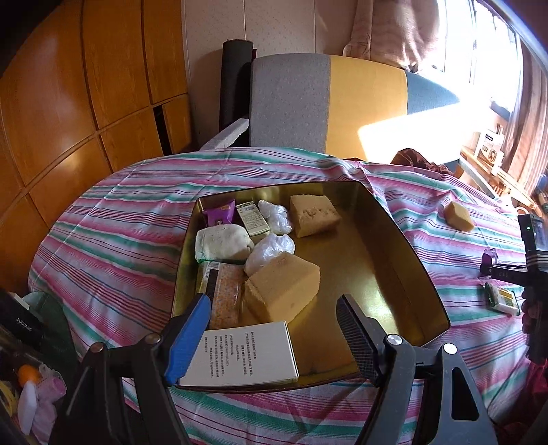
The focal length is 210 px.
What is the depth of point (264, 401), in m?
0.160
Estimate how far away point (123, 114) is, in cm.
63.7
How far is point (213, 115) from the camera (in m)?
1.163
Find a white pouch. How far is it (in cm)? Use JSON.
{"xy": [219, 243], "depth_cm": 26.0}
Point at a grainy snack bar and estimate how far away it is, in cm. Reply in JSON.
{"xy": [222, 294], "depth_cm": 21.9}
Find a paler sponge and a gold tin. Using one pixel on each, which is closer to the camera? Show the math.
Paler sponge: at (313, 214), depth ~ 30.3 cm
Gold tin: at (424, 274), depth ~ 19.5 cm
Depths: 19.5 < 30.3
Closer to the camera: gold tin
